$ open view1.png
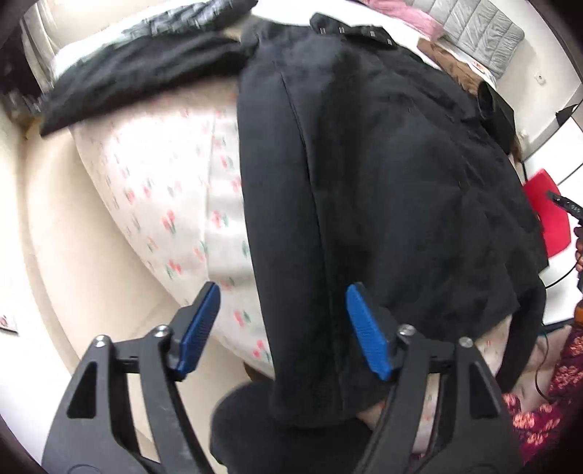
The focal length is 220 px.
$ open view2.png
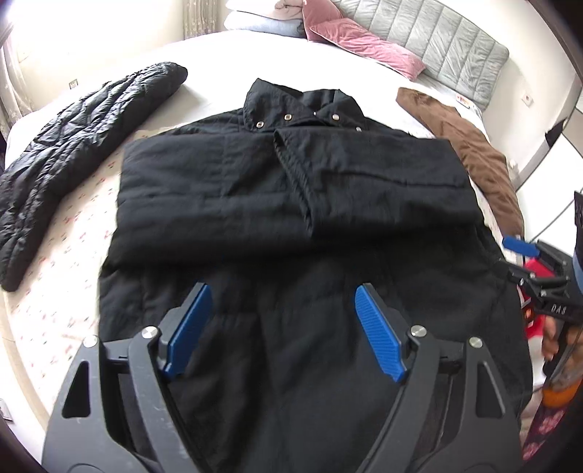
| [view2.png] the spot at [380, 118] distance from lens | 49.2 cm |
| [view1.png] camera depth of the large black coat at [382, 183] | 20.6 cm |
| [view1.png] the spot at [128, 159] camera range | 20.6 cm |
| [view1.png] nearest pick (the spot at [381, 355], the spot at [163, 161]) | The spot at [381, 355] |
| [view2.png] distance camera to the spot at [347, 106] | 37.8 cm |
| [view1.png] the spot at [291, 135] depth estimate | 19.1 cm |
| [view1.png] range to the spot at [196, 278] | 18.0 cm |
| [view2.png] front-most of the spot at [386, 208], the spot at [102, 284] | The spot at [102, 284] |
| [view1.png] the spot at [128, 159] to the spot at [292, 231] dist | 20.9 cm |
